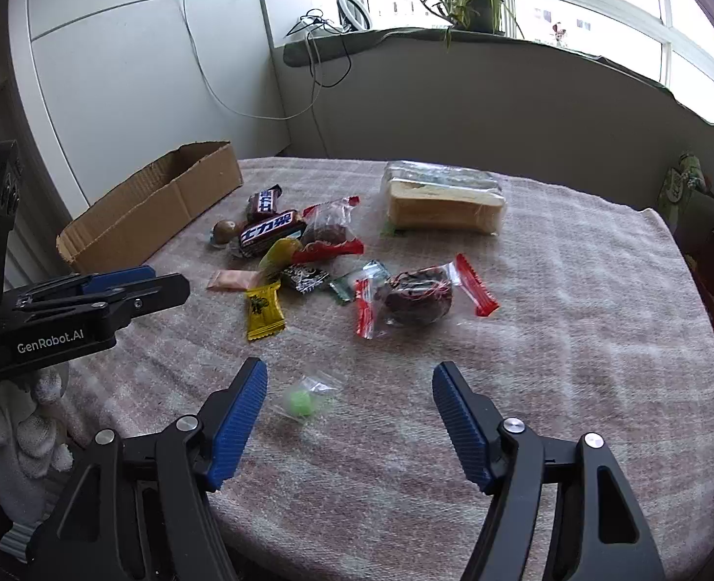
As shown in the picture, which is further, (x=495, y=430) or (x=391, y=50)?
(x=391, y=50)

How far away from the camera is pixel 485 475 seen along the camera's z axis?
2.44 inches

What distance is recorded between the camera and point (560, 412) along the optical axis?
0.13 metres

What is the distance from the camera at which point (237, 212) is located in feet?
1.07

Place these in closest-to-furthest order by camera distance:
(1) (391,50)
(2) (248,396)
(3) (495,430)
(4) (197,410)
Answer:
1. (3) (495,430)
2. (2) (248,396)
3. (4) (197,410)
4. (1) (391,50)

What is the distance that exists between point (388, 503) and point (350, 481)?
22 mm

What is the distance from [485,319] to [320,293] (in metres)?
0.12

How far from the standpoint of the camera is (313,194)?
1.076 ft

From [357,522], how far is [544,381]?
0.13 meters

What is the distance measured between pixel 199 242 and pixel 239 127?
0.49m

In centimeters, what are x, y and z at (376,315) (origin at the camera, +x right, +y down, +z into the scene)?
(1.2, 1.5, 18.3)

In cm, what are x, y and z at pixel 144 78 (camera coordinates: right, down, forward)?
(-38.3, -38.7, 33.8)

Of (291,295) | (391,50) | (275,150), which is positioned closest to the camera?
(291,295)

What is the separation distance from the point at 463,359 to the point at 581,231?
20.6cm

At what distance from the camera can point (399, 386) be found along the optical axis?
0.16 metres

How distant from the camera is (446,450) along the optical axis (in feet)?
0.44

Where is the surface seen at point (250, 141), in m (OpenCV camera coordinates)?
(-0.273, -0.384, 0.674)

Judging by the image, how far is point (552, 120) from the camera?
1.688ft

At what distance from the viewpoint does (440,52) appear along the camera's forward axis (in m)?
0.51

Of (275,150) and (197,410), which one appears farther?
(275,150)

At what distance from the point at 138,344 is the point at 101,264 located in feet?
0.37

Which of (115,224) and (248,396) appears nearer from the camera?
(248,396)

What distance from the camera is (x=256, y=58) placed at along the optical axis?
22.95 inches
